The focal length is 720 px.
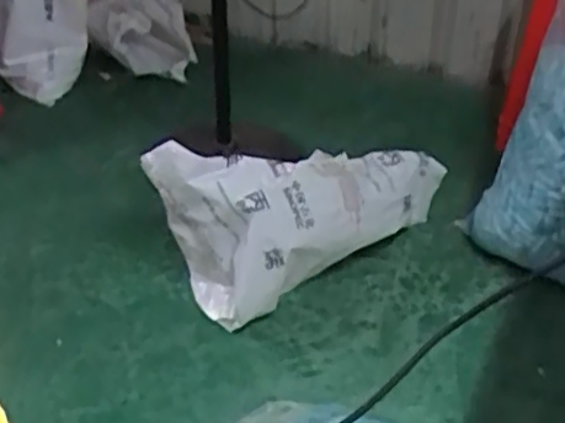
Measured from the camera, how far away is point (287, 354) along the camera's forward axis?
152.6 centimetres

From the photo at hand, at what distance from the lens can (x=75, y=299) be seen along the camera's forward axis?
5.810 feet

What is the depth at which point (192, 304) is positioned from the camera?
169.1 cm

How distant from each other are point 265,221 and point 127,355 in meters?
0.44

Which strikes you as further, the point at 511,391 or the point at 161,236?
the point at 161,236

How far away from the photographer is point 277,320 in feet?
5.36

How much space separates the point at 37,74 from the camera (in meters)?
2.77

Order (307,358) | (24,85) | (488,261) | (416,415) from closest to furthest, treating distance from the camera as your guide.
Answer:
(416,415) < (307,358) < (488,261) < (24,85)

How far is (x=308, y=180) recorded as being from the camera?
1673 mm

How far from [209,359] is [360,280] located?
50.8 centimetres

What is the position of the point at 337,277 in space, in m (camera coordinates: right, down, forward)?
(0.140, 0.166, 1.811)

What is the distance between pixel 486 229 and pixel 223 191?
2.383 ft

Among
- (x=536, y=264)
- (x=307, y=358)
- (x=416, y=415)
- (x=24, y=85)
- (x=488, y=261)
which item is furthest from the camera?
(x=24, y=85)

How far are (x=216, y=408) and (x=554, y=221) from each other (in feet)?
2.73

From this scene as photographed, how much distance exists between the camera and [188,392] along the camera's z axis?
59.43 inches

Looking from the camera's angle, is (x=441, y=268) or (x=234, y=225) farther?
(x=441, y=268)

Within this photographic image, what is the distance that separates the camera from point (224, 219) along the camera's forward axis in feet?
5.13

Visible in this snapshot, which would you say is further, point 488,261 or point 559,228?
point 488,261

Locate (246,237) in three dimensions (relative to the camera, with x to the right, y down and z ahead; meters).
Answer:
(-0.078, 0.058, 1.558)

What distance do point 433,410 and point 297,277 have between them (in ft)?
1.39

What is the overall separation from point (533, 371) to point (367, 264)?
0.51 metres

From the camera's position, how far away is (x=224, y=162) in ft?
5.20

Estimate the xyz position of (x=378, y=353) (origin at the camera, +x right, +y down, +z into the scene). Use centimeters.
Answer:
(20.4, 30.2, 152.2)
